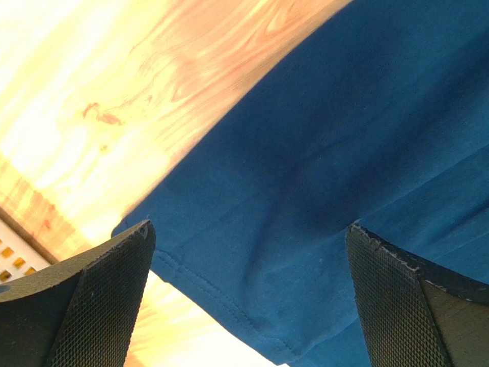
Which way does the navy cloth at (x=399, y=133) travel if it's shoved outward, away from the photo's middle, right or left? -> right
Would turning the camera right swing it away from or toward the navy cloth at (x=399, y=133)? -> toward
